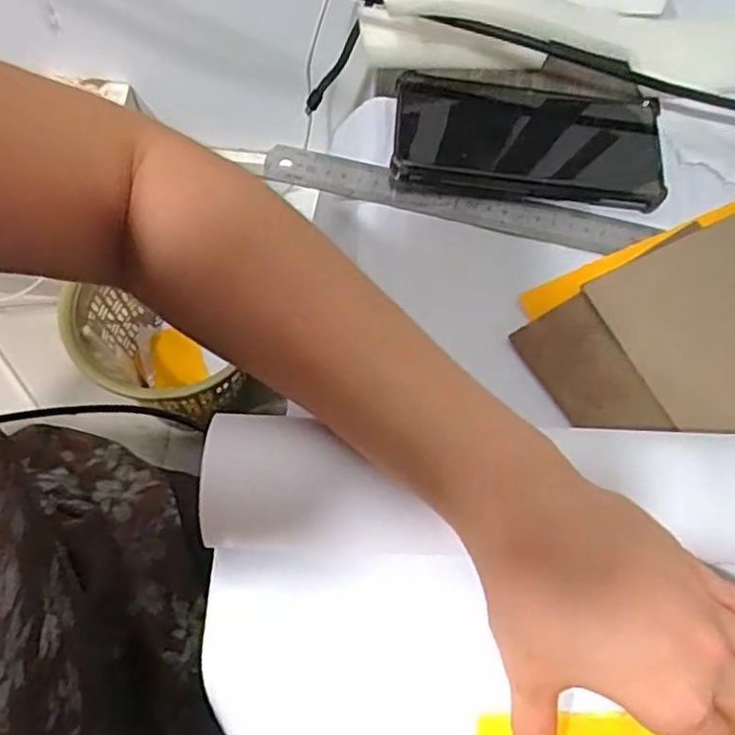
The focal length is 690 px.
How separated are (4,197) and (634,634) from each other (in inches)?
11.18

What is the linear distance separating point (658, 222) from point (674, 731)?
28.3 centimetres

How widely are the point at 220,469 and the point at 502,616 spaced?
0.430 feet

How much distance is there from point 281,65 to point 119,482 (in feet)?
1.418

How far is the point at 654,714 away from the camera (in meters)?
0.247

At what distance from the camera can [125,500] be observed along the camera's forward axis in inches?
17.70

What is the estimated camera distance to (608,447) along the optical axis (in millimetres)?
320

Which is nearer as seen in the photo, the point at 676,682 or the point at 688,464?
the point at 676,682

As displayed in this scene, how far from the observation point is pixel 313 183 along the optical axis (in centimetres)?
41.9

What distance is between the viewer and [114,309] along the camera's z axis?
0.998 metres

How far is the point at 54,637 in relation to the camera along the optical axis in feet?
0.967

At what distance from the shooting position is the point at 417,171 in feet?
1.348

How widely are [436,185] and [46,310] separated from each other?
95.0 cm

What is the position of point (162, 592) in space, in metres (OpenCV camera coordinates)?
(-0.123, 0.134, 0.412)

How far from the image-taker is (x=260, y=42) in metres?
0.640

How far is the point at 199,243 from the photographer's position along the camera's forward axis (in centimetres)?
28.6

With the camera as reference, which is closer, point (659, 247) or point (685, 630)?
point (685, 630)

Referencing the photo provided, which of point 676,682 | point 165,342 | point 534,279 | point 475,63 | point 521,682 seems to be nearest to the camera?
point 676,682

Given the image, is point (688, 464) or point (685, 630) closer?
point (685, 630)

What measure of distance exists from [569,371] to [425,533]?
128 millimetres

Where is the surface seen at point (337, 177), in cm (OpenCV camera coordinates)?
(-1.8, -11.7, 42.1)

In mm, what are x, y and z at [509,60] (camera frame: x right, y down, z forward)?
(94, -203, 453)

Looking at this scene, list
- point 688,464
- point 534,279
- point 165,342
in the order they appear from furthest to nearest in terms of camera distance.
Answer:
point 165,342 > point 534,279 > point 688,464
